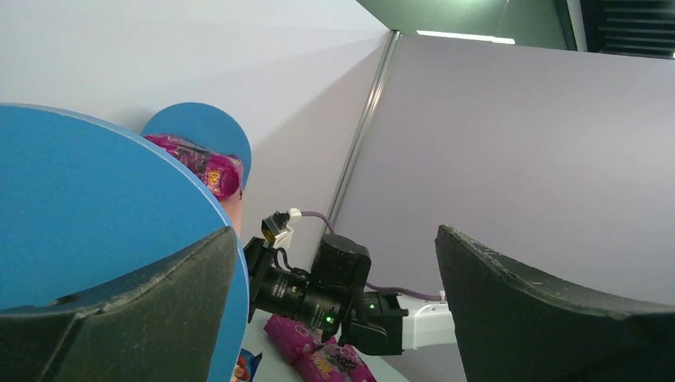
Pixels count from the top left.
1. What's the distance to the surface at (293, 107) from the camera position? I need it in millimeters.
929 millimeters, roughly.
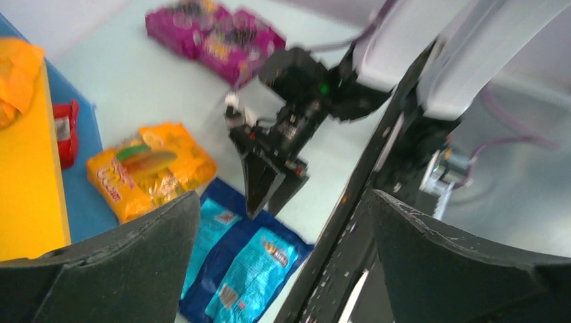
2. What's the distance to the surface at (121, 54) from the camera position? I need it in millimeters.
664 millimeters, roughly.
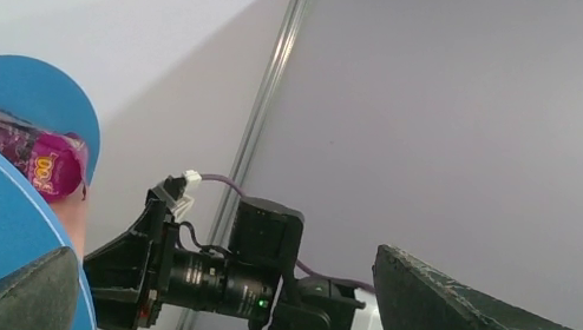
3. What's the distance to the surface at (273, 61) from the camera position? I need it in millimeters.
1151 millimeters, roughly.
